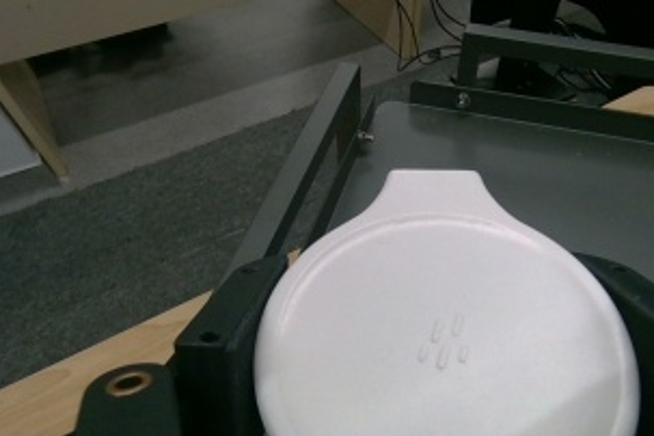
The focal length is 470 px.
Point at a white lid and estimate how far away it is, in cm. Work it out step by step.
Position in the image: (445, 372)
Endpoints: (257, 344), (629, 344)
Span in pixels = 629 − 257 = 372 px
Actual span ≈ 6.3 cm
Depth = focal length × actual span ÷ span in pixels = 470 × 6.3 ÷ 372 = 8.0 cm
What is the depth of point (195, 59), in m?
1.889
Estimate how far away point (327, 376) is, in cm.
7.7
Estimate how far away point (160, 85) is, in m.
1.778
